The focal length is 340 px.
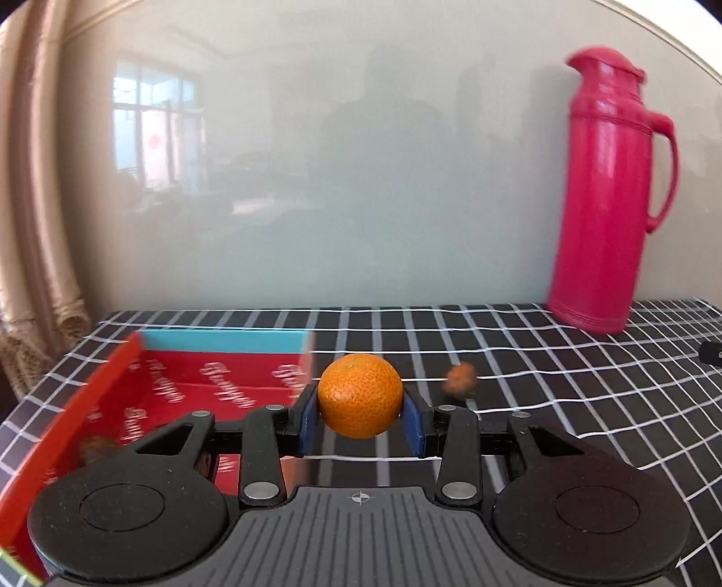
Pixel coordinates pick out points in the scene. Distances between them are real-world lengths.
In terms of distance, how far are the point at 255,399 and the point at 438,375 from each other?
16.8cm

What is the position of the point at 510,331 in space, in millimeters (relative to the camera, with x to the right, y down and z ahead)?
(181, 24, 380)

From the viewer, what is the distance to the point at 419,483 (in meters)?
0.20

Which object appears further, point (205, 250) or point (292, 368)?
point (205, 250)

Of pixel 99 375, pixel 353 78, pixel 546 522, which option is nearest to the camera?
pixel 546 522

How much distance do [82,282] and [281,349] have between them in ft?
1.62

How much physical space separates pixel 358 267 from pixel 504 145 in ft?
0.88

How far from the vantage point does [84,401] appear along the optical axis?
179 millimetres

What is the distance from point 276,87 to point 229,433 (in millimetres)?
430

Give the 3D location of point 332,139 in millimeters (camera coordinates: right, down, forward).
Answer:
(-36, -220, 391)

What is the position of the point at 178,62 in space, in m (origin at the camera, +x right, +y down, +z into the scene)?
(-0.262, -0.357, 0.330)

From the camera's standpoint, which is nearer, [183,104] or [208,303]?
[183,104]

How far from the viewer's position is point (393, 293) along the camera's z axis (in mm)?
474

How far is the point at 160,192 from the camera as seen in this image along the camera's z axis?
0.41m

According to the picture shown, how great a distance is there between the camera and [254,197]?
0.42m

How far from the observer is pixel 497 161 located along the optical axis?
397 millimetres

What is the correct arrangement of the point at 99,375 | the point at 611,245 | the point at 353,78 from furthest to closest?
the point at 353,78 > the point at 611,245 > the point at 99,375

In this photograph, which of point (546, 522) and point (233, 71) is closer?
point (546, 522)

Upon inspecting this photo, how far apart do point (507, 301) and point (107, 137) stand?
2.251 feet

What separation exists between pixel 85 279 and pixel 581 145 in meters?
0.80

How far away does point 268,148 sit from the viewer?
39.4 cm

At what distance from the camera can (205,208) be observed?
1.392ft

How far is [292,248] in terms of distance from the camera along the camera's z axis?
17.68 inches
